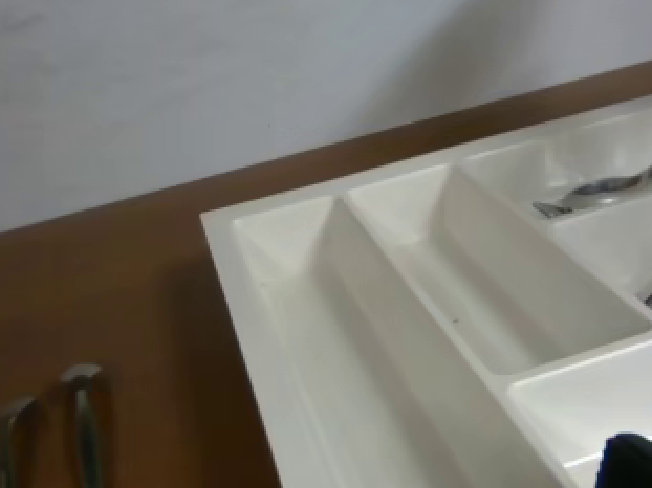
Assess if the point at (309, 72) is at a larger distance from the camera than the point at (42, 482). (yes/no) Yes.
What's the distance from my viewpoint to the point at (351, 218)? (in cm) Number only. 42.9
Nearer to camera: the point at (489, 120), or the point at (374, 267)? point at (374, 267)
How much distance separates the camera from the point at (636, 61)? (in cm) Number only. 71.8
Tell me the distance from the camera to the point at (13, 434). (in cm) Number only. 36.4
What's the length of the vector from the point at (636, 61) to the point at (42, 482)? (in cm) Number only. 67.5
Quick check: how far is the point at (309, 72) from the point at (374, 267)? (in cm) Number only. 28.1
